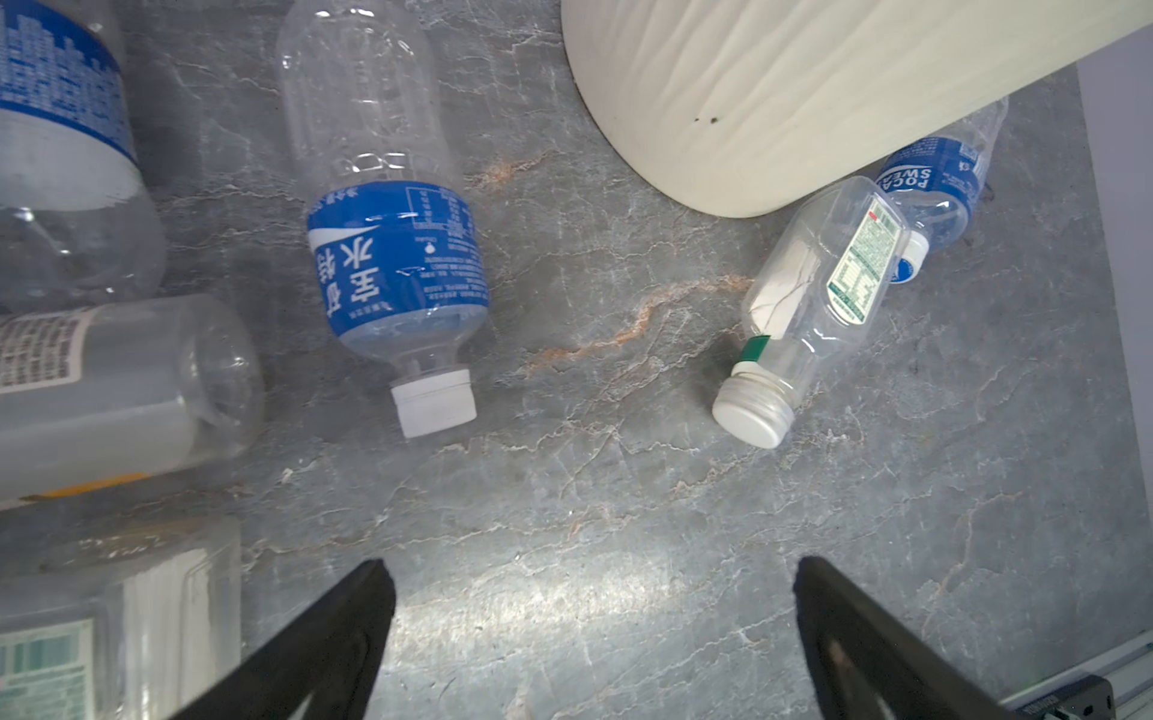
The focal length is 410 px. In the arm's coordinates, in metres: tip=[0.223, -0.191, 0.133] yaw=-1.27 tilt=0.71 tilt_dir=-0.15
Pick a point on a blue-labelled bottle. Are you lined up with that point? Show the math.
Blue-labelled bottle: pixel (394, 261)
Going straight down, the gripper lands at: (495, 498)
Error right in the image ≈ -0.050 m
Error up in the image ≈ 0.090 m
Image right, in the arm's axes = (cos(yaw), sin(yaw)) = (cos(-1.27), sin(-1.27)) = (0.296, -0.955)
Image up, in the arm's axes = (-sin(yaw), cos(yaw)) = (0.955, 0.296)
Move = error right · image right + error up · image up = -0.050 · (0.296, -0.955) + 0.090 · (0.955, 0.296) = (0.071, 0.074) m
New position = tip + move = (0.223, -0.191) + (0.071, 0.074) = (0.294, -0.117) m
Length of the move = √(0.071² + 0.074²) = 0.103 m
Lined up (within 0.02 m)? 0.103 ≥ 0.02, so no
